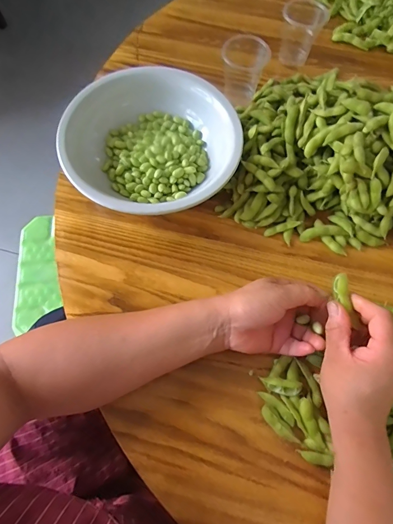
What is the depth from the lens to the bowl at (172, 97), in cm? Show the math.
Edges: (56, 140), (243, 140)
Real size across the view ≈ 23.9 cm
Size in pixels = 243 - 56 = 187 px
Focal length ≈ 340 px
Distance from the camera = focal length * real size / size in pixels = 340 * 23.9 / 187 = 43.5 cm
